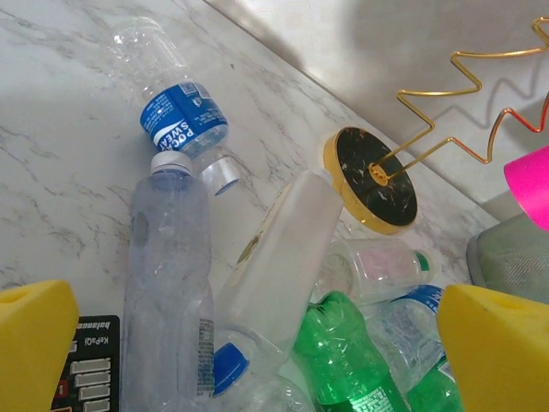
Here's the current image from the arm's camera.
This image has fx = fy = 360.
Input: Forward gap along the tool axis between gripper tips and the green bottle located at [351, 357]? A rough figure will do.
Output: approx. 10cm
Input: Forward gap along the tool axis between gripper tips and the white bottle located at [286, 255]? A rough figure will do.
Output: approx. 15cm
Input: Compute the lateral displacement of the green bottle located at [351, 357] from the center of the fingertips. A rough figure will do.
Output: 7cm to the right
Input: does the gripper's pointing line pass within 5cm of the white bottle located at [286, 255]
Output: no
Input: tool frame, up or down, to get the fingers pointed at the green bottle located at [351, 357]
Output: down
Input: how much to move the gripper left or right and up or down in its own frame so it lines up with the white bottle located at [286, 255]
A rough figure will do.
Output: 2cm to the right, then 11cm down
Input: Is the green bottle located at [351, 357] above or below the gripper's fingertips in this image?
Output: below
